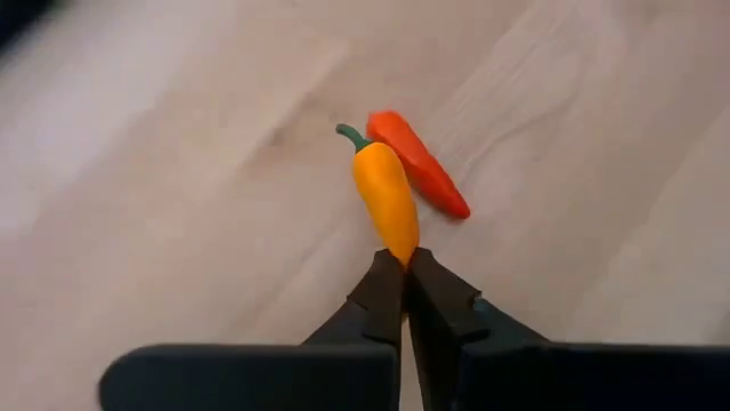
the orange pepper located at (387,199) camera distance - 0.125 meters.
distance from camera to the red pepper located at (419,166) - 0.130 meters.
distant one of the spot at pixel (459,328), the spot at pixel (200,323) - The spot at pixel (200,323).
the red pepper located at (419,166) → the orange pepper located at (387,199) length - 0.017 meters.
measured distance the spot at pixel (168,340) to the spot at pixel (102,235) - 0.046 meters.
